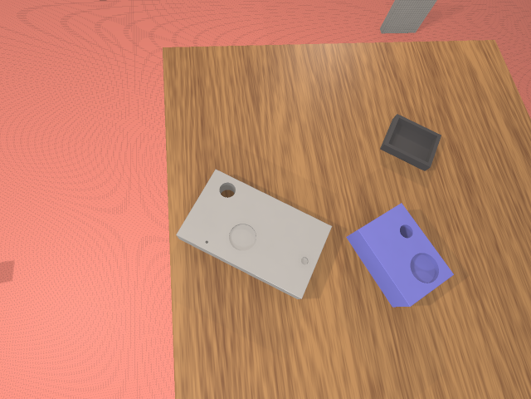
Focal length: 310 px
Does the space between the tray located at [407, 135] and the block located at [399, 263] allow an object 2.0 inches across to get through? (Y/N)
Y
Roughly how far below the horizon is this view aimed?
70 deg
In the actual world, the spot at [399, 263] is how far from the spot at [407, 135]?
10.3 inches
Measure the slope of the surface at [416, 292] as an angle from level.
0 deg
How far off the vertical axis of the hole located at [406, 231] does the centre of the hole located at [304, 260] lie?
6.3 inches
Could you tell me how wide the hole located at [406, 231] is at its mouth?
0.8 inches
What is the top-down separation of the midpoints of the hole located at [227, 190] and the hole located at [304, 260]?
6.3 inches
